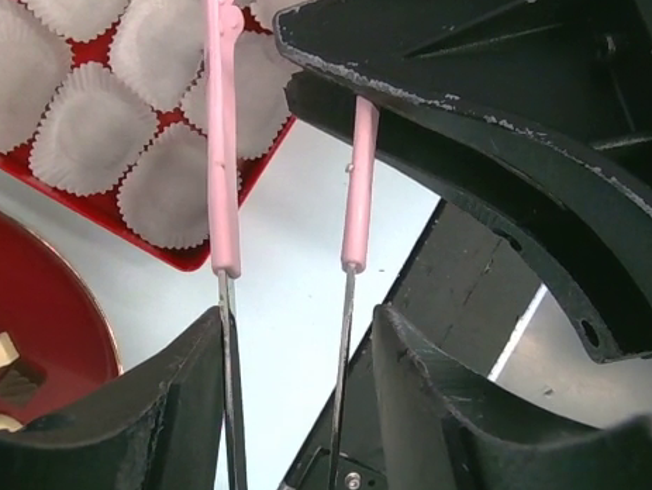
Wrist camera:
depth from camera for the round red plate at (35, 289)
Use m. Roughly is fine. Answer in JSON. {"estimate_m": 0.38}
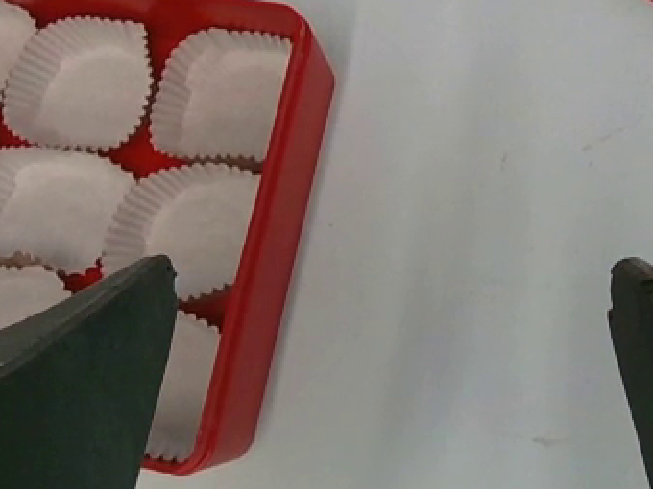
depth from camera for the red box at (290, 240)
Use m. Roughly is fine. Answer in JSON. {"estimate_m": 0.35}
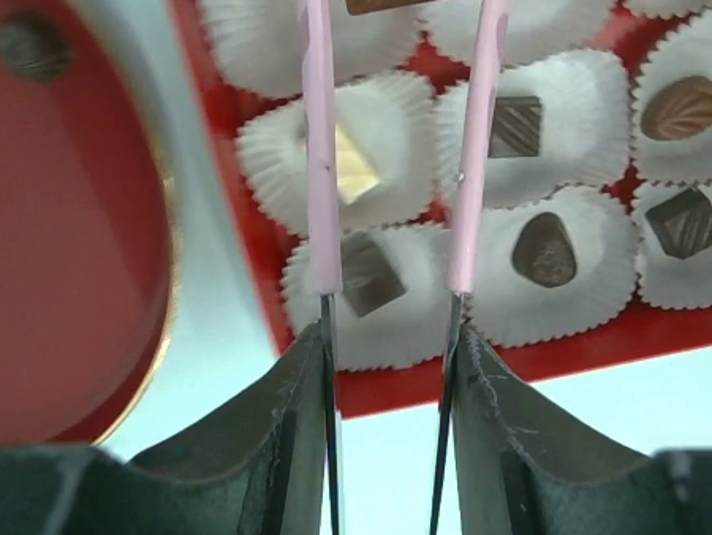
depth from camera for pixel (73, 379)
Use m. Roughly is fine. Answer in JSON. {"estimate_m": 0.33}
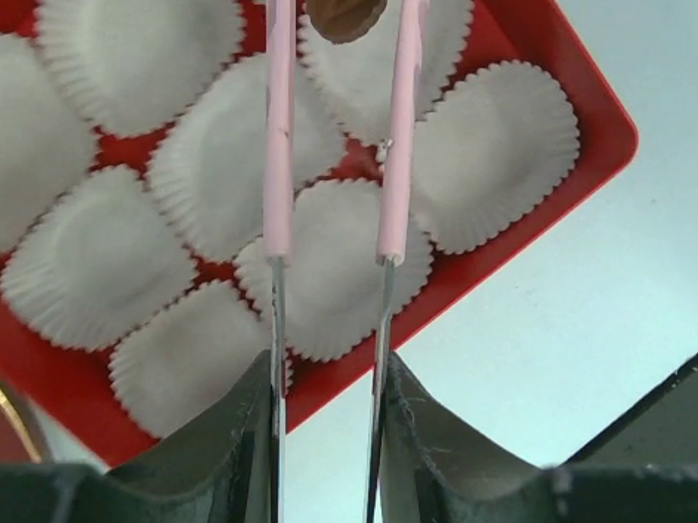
depth from camera for the white crinkled paper cups at (139, 5)
Use m. Roughly is fine. Answer in JSON. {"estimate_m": 0.24}
